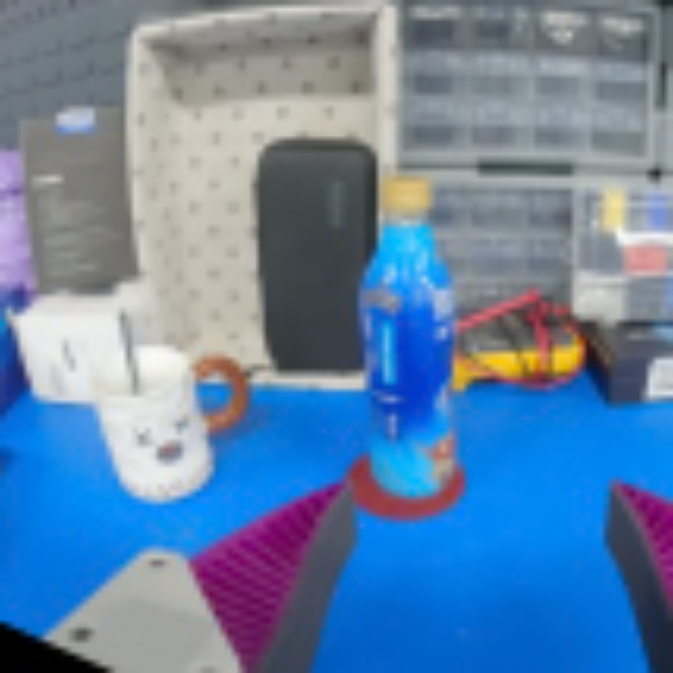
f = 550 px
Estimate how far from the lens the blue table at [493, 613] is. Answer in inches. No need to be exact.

About 11 in.

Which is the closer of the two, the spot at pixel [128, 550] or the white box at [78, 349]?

The spot at pixel [128, 550], by the look of it.

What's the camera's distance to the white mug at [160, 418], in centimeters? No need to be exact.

Depth: 37 cm.

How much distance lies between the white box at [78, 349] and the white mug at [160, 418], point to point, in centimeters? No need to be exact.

I get 20 cm.

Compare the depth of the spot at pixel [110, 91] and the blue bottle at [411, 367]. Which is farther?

The spot at pixel [110, 91] sits farther back.

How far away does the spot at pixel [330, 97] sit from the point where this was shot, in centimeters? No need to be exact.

I'd say 50 cm.

